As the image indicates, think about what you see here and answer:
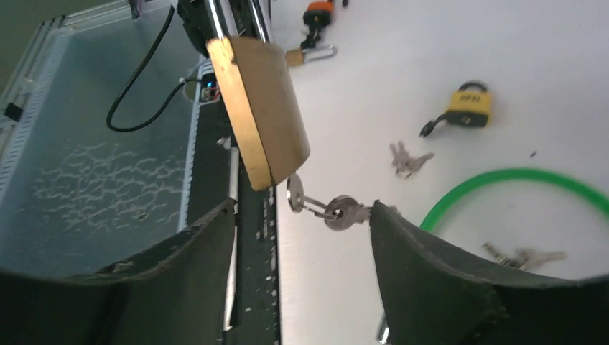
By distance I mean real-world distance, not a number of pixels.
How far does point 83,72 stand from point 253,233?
0.527 metres

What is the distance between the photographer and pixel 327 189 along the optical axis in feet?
1.251

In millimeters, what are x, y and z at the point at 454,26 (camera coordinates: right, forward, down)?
(218, 455, -216)

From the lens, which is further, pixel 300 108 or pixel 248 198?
pixel 300 108

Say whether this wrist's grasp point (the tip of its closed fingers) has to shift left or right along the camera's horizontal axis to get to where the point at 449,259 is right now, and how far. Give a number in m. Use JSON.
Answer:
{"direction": "right", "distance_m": 0.039}

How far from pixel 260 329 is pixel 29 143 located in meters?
0.547

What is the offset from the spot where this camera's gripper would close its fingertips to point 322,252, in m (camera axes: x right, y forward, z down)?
(0.018, 0.198, 0.073)

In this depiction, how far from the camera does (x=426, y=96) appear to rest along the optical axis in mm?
410

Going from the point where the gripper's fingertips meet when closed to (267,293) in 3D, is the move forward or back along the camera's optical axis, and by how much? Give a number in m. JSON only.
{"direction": "forward", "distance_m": 0.190}

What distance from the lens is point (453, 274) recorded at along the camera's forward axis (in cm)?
6.8

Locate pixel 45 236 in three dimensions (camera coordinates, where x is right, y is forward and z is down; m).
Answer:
(-0.378, 0.443, 0.092)

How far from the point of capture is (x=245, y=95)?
0.099 metres

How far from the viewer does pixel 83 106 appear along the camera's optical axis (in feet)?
1.847

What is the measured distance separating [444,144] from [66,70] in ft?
2.391

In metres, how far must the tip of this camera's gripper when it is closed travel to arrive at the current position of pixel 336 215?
0.024

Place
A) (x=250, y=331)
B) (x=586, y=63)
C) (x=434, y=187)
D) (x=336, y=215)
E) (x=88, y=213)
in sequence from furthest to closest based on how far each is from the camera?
1. (x=88, y=213)
2. (x=586, y=63)
3. (x=434, y=187)
4. (x=250, y=331)
5. (x=336, y=215)

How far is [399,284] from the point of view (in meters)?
0.102

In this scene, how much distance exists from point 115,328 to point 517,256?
35.0cm

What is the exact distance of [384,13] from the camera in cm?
50.0

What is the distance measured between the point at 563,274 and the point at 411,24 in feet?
1.257

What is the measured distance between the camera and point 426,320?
8.0 centimetres

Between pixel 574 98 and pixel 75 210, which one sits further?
pixel 75 210

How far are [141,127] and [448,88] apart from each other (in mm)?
465

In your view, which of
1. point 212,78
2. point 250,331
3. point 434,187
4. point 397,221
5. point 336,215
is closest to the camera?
point 397,221

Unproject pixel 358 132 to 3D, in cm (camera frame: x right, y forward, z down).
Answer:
(6.7, 40.8, -5.2)

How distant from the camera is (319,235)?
0.358 metres

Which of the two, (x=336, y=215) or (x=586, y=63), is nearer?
(x=336, y=215)
